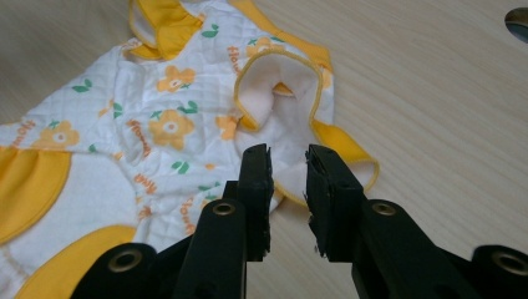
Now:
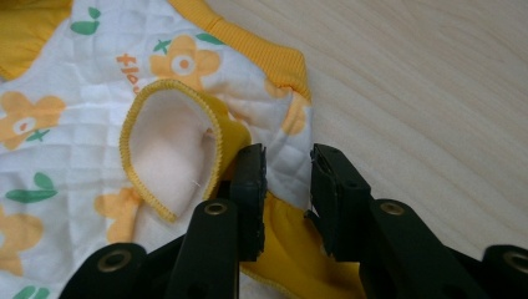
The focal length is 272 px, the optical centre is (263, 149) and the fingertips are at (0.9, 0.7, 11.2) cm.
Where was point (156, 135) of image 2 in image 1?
[248, 85]
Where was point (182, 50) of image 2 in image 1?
[263, 44]
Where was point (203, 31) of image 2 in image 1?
[273, 36]
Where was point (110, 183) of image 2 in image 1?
[222, 110]
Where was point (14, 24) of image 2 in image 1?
[170, 33]
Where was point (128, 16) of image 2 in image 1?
[233, 28]
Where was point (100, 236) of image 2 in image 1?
[217, 136]
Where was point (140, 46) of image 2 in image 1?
[239, 42]
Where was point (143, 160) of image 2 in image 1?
[243, 97]
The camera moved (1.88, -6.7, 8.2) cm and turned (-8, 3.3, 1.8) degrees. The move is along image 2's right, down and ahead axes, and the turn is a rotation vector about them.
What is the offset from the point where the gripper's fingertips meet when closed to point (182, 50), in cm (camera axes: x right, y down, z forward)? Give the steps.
Same point in image 1: (263, 44)
Lens distortion: small
With the camera's turn undone = (263, 44) rotated by (8, -3.3, -1.8) degrees = (243, -2)
Parallax in x = 243 - 182 = 61 px
Pixels from centre = 243 - 263 = -20 px
Depth = (focal length * move right - pixels from centre * move ahead) / parallax = (272 * 1.88 - (-20) * 8.2) / 61 = (511.36 - (-164)) / 61 = 675.36 / 61 = 11.1 cm
Right of the camera = (x - centre x) * depth / focal length = (182 - 263) * 11.1 / 272 = -3.3 cm
Down from the camera = (y - centre y) * depth / focal length = (50 - 149) * 11.1 / 272 = -4.0 cm
From the fingertips = (right, down, depth) - fingertips = (-3.3, -4.0, 11.1) - (0.9, 0.7, 11.2) = (-4.2, -4.7, -0.1) cm
Between the fingers? no
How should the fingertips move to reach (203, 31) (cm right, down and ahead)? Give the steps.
Same point in image 1: (273, 36)
Lens distortion: small
With the camera's turn undone = (273, 36) rotated by (8, -3.3, -1.8) degrees = (253, -12)
Parallax in x = 253 - 203 = 50 px
Pixels from centre = 253 - 263 = -10 px
Depth = (focal length * move right - pixels from centre * move ahead) / parallax = (272 * 1.88 - (-10) * 8.2) / 50 = (511.36 - (-82)) / 50 = 593.36 / 50 = 11.9 cm
Right of the camera = (x - centre x) * depth / focal length = (203 - 263) * 11.9 / 272 = -2.6 cm
Down from the camera = (y - centre y) * depth / focal length = (31 - 149) * 11.9 / 272 = -5.2 cm
From the fingertips = (right, down, depth) - fingertips = (-2.6, -5.2, 11.9) - (0.9, 0.7, 11.2) = (-3.5, -5.9, 0.7) cm
Between the fingers? no
